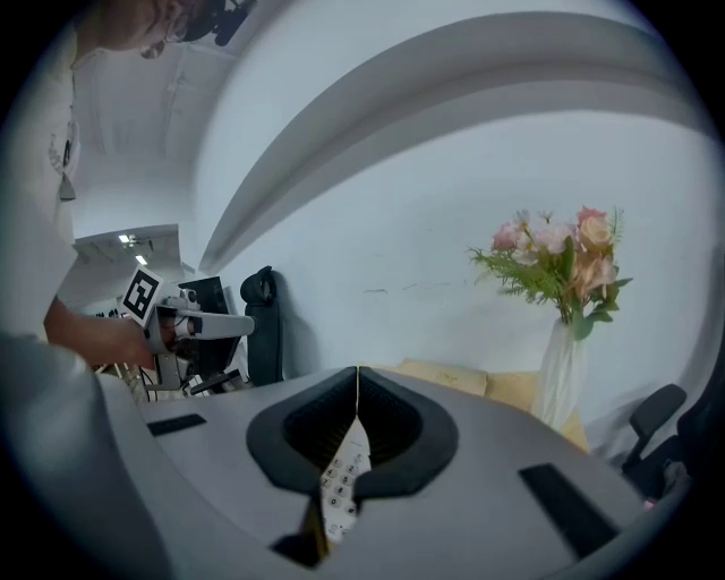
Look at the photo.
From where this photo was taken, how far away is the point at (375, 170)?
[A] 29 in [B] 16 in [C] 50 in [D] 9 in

B

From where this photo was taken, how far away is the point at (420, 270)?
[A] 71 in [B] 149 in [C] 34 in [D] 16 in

D

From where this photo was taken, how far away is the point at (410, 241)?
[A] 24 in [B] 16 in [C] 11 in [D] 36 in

B

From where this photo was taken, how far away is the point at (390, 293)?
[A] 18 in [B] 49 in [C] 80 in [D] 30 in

A

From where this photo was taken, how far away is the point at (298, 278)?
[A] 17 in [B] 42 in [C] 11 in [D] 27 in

D

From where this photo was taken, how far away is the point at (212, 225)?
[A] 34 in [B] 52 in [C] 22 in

A

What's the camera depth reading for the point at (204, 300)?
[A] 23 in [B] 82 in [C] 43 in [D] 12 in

C

